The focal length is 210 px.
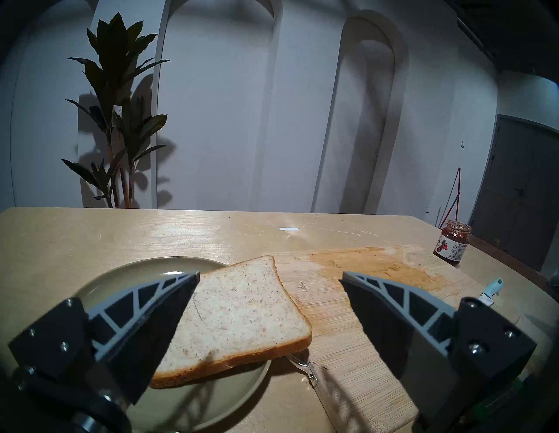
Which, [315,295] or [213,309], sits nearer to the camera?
[213,309]

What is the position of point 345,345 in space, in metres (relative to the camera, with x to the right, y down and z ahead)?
(0.065, 0.121, 0.184)

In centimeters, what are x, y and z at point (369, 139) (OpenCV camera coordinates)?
(96.1, -76.4, 207.8)

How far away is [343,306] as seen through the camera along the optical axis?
0.234 m

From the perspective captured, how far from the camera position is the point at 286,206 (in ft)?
5.985

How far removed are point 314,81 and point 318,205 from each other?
3.655 ft

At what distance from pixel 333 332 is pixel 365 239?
0.312 metres

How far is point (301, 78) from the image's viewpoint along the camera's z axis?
1487 mm

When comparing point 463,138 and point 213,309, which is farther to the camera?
point 463,138

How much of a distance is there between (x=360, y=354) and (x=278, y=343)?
8.4cm

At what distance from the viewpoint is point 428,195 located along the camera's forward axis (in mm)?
2393

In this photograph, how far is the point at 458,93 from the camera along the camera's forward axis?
2.266 m

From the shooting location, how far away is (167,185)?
1628 millimetres

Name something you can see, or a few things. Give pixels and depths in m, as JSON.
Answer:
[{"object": "bread", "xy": [241, 317], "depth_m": 0.176}]

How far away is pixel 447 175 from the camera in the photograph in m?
2.676

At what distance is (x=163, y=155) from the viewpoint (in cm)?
154.7

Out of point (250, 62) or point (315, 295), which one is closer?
point (315, 295)

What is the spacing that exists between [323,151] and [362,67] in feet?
2.849
